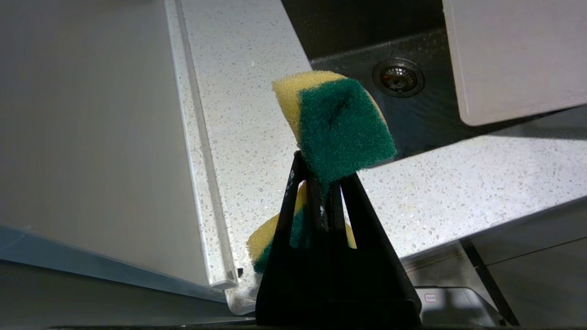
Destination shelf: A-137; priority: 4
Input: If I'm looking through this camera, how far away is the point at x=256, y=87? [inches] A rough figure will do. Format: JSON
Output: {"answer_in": 16}
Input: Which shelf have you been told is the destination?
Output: Shelf A-137
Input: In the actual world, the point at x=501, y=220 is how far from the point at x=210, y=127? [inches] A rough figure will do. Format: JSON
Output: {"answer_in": 13}
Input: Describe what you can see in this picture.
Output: A black gripper is holding a green and yellow sponge above a speckled white counter beside a dark sink, with another green and yellow sponge visible lower down behind the gripper.
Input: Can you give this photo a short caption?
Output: A robot gripper lifts a scrubbing sponge beside a kitchen sink.
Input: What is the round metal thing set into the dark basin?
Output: It is a sink drain.
